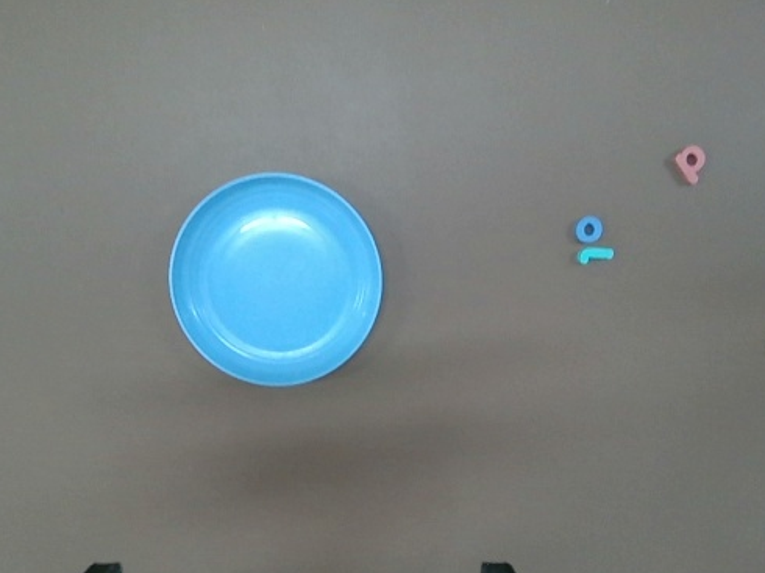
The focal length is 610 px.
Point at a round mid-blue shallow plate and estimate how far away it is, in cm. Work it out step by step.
Position in the image: (277, 269)
Endpoints: (169, 279), (381, 279)
Size in the image = 381 − 169 = 212 px
Physical size ≈ 19.8 cm
Distance = focal length × physical size ÷ size in the image = 610 × 19.8 ÷ 212 = 57.0 cm
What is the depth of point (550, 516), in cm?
63.9
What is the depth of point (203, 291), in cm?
57.8
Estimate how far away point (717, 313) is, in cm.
59.9
